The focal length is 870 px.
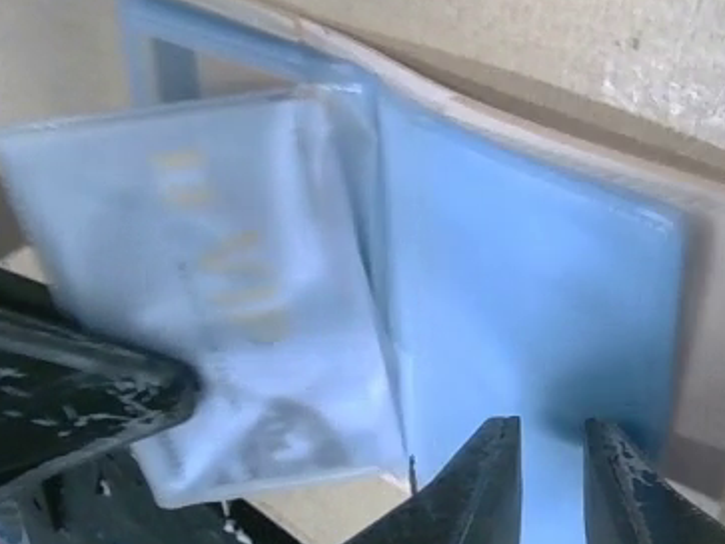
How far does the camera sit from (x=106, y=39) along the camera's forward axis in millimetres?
226

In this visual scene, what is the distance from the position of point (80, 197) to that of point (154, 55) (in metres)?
0.05

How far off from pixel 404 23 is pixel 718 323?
0.239 ft

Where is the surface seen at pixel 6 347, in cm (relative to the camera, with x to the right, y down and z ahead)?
(-6.0, 1.3, 16.8)

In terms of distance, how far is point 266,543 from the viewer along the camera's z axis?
27.9 centimetres

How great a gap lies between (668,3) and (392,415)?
0.360 ft

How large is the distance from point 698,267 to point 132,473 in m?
0.25

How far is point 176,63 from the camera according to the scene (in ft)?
0.66

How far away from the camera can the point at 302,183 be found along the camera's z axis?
165 mm

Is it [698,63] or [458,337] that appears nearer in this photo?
[698,63]

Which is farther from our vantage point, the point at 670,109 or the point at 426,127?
the point at 426,127

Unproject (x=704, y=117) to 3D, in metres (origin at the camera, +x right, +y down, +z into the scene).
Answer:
(0.047, -0.022, 0.115)

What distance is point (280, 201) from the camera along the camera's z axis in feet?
0.55

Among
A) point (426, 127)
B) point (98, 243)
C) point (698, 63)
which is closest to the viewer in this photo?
point (698, 63)

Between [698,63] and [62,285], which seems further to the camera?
[62,285]

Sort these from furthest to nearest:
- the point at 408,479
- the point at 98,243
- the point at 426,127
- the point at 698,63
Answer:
1. the point at 408,479
2. the point at 98,243
3. the point at 426,127
4. the point at 698,63

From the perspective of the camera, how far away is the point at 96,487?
1.153 feet

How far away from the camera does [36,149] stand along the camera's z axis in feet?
0.53

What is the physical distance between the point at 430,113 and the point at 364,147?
19 mm

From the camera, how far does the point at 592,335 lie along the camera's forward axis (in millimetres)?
140

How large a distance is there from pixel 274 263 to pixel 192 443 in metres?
0.05

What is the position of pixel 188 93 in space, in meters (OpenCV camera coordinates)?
(-0.036, -0.039, 0.203)

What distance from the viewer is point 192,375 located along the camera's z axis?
7.41 inches
